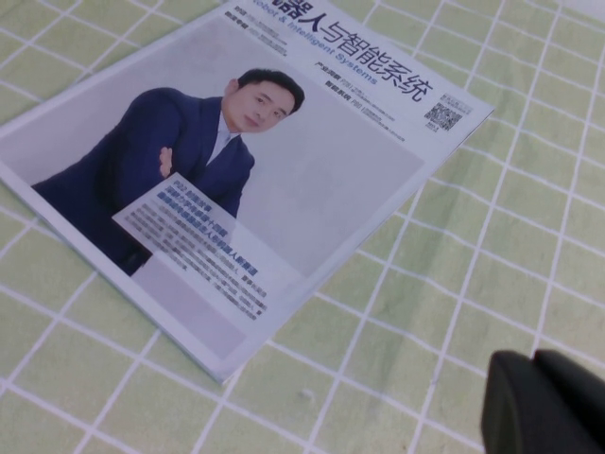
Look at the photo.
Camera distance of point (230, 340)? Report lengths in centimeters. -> 31.3 cm
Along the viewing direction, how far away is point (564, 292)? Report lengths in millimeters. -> 361 mm
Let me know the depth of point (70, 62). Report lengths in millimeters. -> 399 mm
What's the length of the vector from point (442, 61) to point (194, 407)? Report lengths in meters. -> 0.328 m
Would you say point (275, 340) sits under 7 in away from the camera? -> no
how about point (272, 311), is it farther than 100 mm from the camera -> yes
